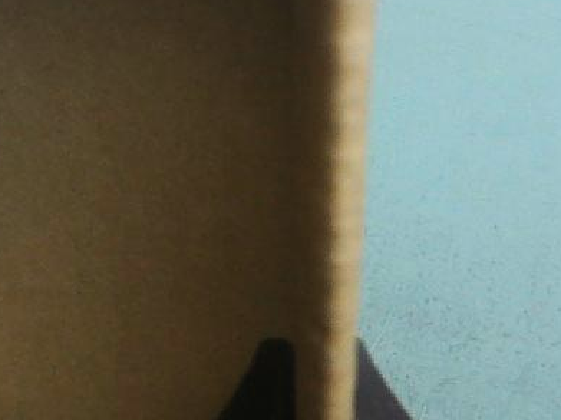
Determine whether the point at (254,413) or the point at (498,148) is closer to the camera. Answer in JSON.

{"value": "point at (254,413)"}

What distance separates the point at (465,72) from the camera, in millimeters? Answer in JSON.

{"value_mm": 501}

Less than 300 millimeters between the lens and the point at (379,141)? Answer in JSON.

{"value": false}

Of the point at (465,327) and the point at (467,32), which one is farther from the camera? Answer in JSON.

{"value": "point at (467,32)"}

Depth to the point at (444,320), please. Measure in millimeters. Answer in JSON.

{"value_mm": 422}

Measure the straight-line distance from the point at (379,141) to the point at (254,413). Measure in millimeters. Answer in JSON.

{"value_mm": 391}

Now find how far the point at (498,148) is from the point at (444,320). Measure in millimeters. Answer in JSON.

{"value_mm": 131}

